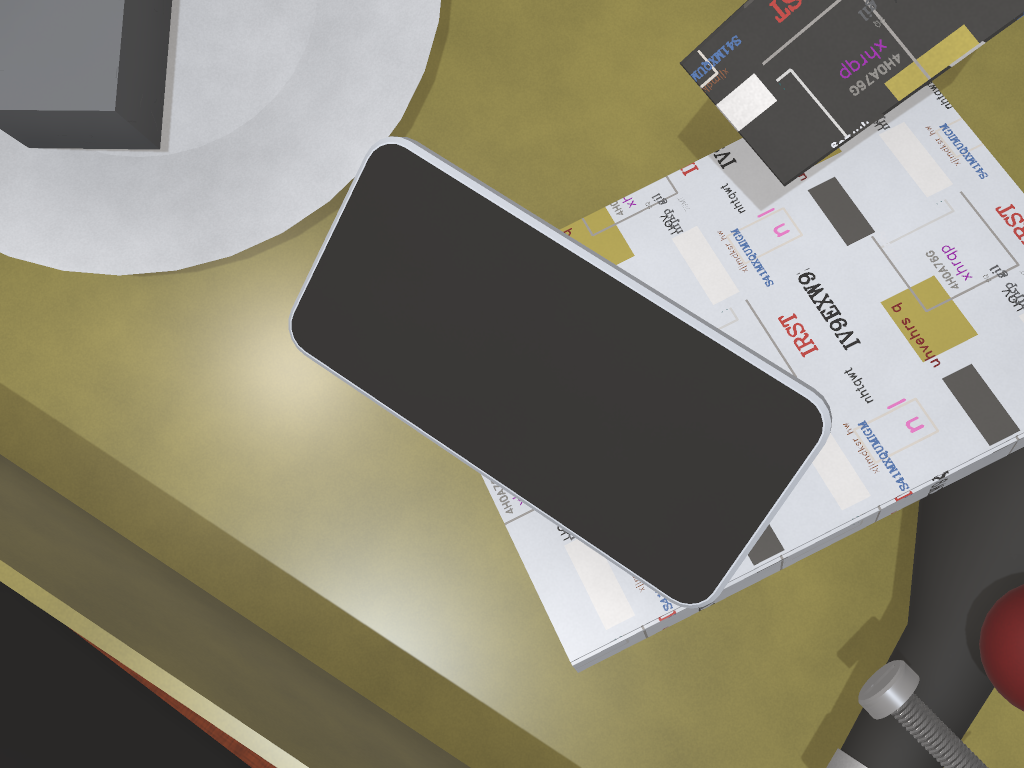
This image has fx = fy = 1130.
Query: How much further from the camera does the spot at pixel [719, 608] appear to be than the phone at [556, 372] (centimetres)? Answer in JSON.
Result: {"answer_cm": 8.8}
Query: How much more depth does the spot at pixel [319, 381] have than the spot at pixel [889, 108] (centimetres)? Answer in JSON.
Result: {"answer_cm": 15.7}
Query: Find the distance between the spot at pixel [889, 108] and the spot at pixel [319, 381]. Answer in centimetres. Answer in JSON.
Result: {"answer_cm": 23.0}
Query: Is the spot at pixel [689, 593] nearer the camera than the spot at pixel [999, 2] is? Answer in JSON.
Result: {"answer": false}
Query: How far away from the viewer does the spot at pixel [800, 274] sit (centimetres)? Answer in JSON.
Result: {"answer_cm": 36.1}
Query: The phone at [556, 372] to the spot at pixel [719, 608], how far (centimetres)? Answer in JSON.
Result: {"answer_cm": 13.7}
Query: depth of the spot at pixel [37, 290]
Answer in centimetres. Answer in JSON.
Result: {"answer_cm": 41.8}
